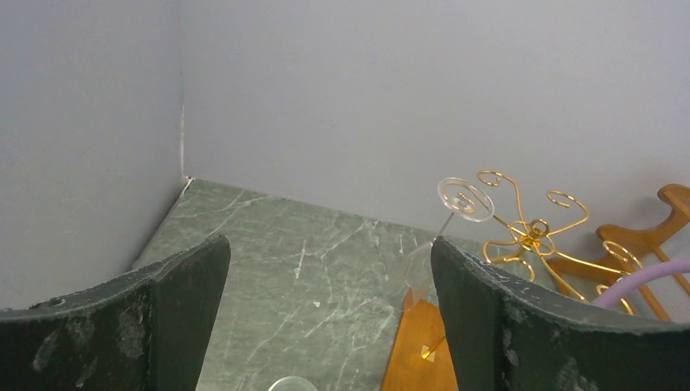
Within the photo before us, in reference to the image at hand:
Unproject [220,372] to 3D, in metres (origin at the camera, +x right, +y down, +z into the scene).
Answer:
(-0.184, 0.259, 0.518)

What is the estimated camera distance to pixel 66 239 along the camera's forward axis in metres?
0.439

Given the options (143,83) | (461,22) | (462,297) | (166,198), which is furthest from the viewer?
(166,198)

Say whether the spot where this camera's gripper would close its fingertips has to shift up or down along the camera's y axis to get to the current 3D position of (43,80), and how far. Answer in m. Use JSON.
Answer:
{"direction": "up", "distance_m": 0.136}

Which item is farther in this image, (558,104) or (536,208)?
(536,208)

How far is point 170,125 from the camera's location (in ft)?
2.249

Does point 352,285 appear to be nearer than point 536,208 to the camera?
Yes

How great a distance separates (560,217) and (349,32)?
2.125 feet

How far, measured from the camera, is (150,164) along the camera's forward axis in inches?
25.02

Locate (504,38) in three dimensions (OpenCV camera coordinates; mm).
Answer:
(279, -276, 604)

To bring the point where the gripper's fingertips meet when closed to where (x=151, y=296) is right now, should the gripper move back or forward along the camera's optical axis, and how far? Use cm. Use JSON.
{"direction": "back", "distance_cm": 6.1}

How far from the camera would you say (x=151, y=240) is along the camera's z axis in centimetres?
66.0

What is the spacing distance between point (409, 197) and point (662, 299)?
1.853ft

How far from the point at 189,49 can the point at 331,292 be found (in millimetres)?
530

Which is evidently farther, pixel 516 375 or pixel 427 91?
pixel 427 91

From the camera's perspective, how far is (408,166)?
2.555 ft

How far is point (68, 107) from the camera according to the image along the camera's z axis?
1.289 ft

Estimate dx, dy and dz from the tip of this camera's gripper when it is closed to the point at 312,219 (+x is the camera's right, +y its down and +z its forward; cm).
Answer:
(-6.6, 3.3, 66.4)

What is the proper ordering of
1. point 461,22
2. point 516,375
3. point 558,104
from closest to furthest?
point 516,375 < point 461,22 < point 558,104

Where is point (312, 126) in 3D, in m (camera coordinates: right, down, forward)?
(-0.065, -0.148, 0.735)

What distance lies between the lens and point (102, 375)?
71 mm

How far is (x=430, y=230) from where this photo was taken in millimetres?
890

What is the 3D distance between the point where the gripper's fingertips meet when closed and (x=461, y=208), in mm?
289

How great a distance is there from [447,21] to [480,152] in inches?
10.88

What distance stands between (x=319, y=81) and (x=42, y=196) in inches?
18.28

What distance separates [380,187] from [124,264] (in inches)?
21.00

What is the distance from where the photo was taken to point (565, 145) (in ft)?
2.350
